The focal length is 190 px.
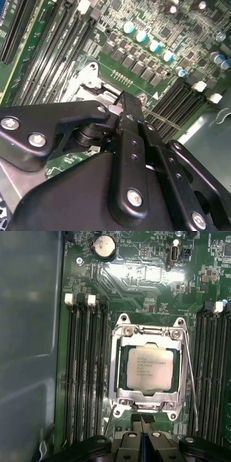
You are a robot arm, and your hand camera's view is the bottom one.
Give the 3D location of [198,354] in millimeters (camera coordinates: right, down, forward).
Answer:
(83, 8, 185)

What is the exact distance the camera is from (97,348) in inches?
7.53

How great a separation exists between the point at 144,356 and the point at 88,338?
0.06 meters

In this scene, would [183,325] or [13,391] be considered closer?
[13,391]

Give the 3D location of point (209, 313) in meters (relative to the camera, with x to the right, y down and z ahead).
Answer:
(0.089, -0.031, 0.174)

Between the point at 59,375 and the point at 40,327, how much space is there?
0.06 m

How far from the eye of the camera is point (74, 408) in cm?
19.5

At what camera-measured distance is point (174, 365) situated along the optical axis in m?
0.18

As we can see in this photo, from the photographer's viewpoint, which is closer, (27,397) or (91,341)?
(27,397)

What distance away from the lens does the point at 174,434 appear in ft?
0.62

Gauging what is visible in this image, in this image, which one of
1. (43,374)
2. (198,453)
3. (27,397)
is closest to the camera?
(198,453)

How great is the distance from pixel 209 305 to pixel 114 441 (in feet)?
0.45

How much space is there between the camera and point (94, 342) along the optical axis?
0.19m

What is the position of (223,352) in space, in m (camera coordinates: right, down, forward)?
(0.107, 0.006, 0.181)

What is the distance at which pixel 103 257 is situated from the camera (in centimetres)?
18.6

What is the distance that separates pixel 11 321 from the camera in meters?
0.12

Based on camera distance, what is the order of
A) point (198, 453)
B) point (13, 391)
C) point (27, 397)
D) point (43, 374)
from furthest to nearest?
1. point (43, 374)
2. point (27, 397)
3. point (13, 391)
4. point (198, 453)

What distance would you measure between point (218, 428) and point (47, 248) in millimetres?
233

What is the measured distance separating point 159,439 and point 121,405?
9.0 centimetres

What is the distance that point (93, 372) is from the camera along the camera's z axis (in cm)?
19.2

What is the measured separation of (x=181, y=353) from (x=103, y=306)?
0.290 ft

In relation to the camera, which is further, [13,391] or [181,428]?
[181,428]

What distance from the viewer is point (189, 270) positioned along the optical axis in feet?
0.61
